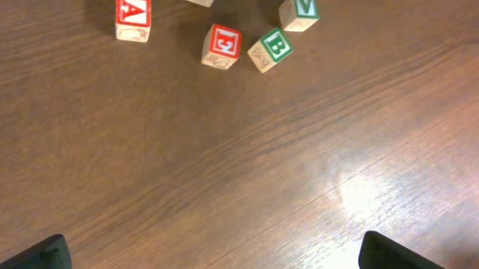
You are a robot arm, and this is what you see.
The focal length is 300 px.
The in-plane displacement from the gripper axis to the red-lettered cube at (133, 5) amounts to 2.9 inches to the left and 2.6 inches up.
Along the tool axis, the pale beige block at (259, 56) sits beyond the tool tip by 10.1 inches.
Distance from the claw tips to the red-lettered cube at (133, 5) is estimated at 9.6 inches.
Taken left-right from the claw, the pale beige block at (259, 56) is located 1.8 inches to the right.
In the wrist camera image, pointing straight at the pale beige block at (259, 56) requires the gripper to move up.
